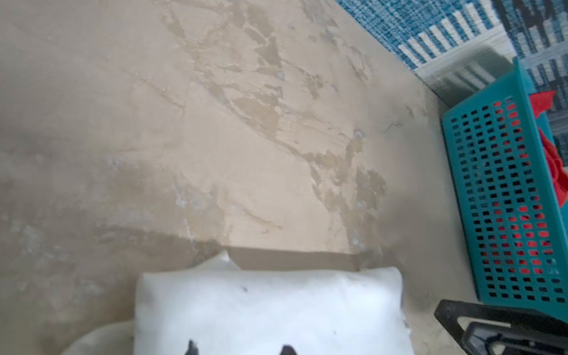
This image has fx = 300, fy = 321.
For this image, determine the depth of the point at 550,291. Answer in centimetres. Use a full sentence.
The depth of the point at 550,291 is 40.7cm.
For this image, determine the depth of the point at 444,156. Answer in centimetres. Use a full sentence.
The depth of the point at 444,156 is 50.6cm.
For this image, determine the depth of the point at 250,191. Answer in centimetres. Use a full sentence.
The depth of the point at 250,191 is 18.8cm.
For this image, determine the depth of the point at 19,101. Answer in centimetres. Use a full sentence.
The depth of the point at 19,101 is 10.7cm.
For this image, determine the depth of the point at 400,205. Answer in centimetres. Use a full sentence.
The depth of the point at 400,205 is 34.7cm.
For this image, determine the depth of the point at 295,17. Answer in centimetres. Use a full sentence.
The depth of the point at 295,17 is 27.3cm.
